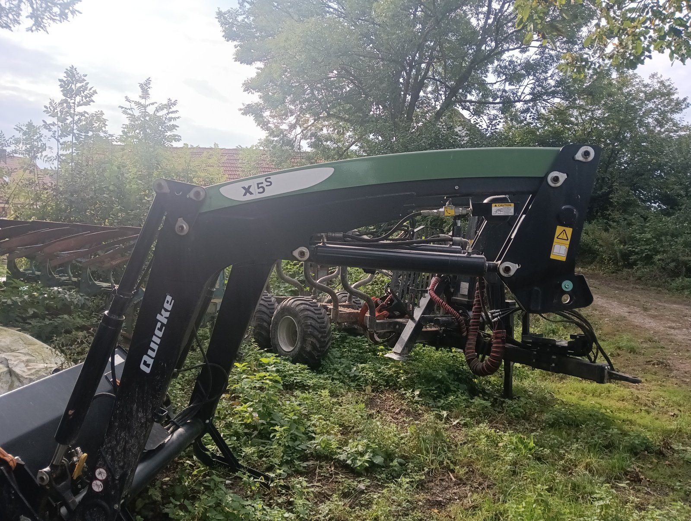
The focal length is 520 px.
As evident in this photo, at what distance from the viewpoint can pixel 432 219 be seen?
7164 millimetres

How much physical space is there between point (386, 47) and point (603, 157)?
29.7 ft

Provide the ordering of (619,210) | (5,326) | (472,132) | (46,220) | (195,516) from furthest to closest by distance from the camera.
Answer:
(619,210) > (472,132) > (46,220) > (5,326) > (195,516)

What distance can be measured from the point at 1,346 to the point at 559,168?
13.9ft

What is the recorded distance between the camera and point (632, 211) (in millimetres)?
16562

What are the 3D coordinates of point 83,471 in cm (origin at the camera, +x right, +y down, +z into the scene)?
(-114, 92, 224)

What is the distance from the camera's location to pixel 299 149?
643 inches

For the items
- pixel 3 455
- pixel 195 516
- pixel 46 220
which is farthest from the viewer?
pixel 46 220

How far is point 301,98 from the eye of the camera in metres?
15.1

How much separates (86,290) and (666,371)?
7519mm

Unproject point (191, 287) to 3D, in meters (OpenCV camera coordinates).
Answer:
(-0.65, 0.11, 2.16)

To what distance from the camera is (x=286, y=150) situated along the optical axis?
16.2 metres

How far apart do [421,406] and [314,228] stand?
3.18 metres

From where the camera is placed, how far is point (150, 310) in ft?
7.09

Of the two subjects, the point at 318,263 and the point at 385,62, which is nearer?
the point at 318,263

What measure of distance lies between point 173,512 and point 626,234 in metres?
15.8

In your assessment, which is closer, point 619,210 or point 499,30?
point 499,30

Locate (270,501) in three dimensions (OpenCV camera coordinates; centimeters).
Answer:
(-44, 141, 301)

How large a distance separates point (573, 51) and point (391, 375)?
12.3 metres

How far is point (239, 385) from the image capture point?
160 inches

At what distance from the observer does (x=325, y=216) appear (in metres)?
2.13

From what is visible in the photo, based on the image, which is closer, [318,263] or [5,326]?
[318,263]

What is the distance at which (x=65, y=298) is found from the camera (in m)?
5.81
